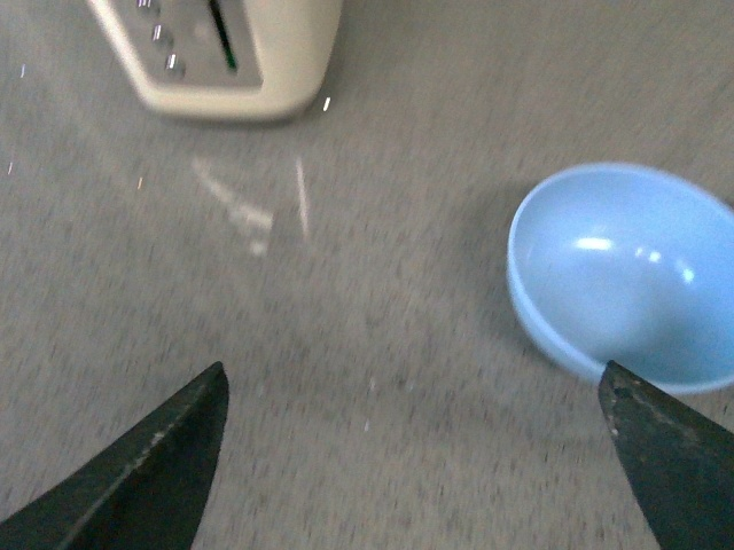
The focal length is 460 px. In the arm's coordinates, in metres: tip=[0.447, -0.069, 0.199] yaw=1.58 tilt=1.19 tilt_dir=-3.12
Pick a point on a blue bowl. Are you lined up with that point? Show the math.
Blue bowl: at (621, 249)
Where the gripper would land if lowered straight down: (383, 523)
Error right in the image: about 0.152 m
Error up in the image: about 0.151 m
Image right, in the arm's axes = (cos(yaw), sin(yaw)) = (cos(1.58), sin(1.58)) = (-0.009, 1.000)
Image up, in the arm's axes = (-sin(yaw), cos(yaw)) = (-1.000, -0.009)
Move = error right * image right + error up * image up = 0.152 * (-0.009, 1.000) + 0.151 * (-1.000, -0.009) = (-0.152, 0.151) m
Target = tip + move = (0.447, -0.069) + (-0.152, 0.151) = (0.295, 0.082) m
Length of the move = sqrt((-0.152)^2 + 0.151^2) = 0.214 m
Lined up (within 0.02 m)? 0.214 >= 0.02, so no
